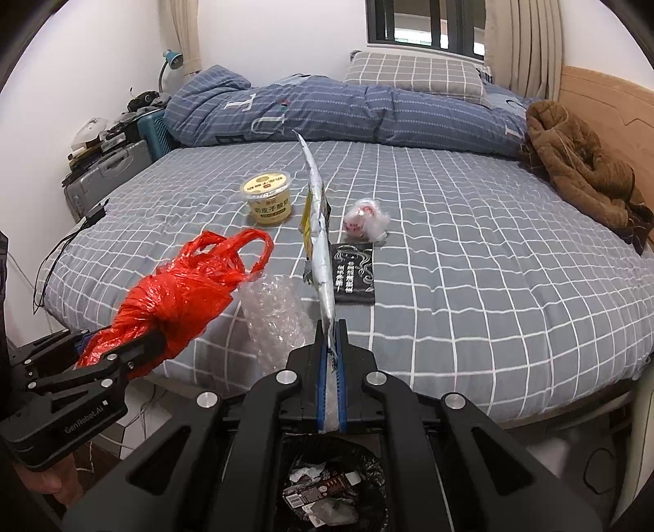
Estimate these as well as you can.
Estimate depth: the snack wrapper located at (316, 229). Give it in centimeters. 12.8 cm
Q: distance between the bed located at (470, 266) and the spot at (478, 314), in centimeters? 8.8 cm
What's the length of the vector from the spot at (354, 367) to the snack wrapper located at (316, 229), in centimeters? 7.2 cm
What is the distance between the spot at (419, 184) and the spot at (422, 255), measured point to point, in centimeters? 26.4 cm
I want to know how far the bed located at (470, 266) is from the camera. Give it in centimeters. 31.7 cm
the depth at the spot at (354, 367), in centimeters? 8.6 cm
